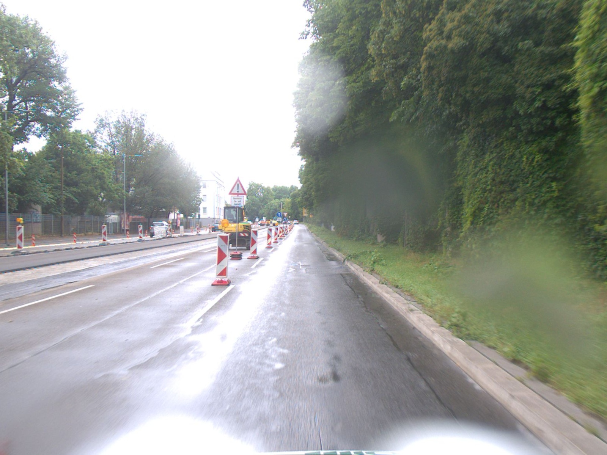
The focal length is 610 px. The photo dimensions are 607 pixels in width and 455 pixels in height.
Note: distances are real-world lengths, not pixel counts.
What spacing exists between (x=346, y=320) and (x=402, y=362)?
3.04 metres

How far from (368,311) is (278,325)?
218 centimetres

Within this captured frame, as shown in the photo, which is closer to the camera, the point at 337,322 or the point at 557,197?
the point at 337,322

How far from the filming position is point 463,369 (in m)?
6.81

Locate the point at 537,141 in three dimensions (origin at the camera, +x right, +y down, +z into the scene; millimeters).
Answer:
(5150, -1813, 13339)

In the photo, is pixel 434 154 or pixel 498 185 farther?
pixel 434 154

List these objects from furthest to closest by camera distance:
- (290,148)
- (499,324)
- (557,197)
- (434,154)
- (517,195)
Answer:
(290,148) > (434,154) > (517,195) > (557,197) > (499,324)

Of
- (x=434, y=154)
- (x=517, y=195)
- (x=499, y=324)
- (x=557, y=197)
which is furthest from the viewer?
(x=434, y=154)

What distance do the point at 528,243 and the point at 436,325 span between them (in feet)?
20.4

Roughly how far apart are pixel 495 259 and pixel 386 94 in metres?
8.99

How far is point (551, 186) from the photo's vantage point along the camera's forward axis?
1325 centimetres

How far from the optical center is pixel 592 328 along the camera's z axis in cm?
716

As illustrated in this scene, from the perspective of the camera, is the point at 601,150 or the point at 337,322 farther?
the point at 337,322

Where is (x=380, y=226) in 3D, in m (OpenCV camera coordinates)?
(4.52, -0.03, 35.95)

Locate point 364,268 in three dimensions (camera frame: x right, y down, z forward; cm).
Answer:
(191, 123, 1930)

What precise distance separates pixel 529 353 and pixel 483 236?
917cm

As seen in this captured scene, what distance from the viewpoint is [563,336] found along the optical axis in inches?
268

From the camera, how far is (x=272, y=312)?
435 inches

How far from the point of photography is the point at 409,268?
651 inches

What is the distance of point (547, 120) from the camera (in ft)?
42.7

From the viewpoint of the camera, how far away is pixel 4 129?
140 feet

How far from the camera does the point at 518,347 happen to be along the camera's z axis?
6.48 metres

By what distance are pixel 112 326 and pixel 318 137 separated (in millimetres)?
31854
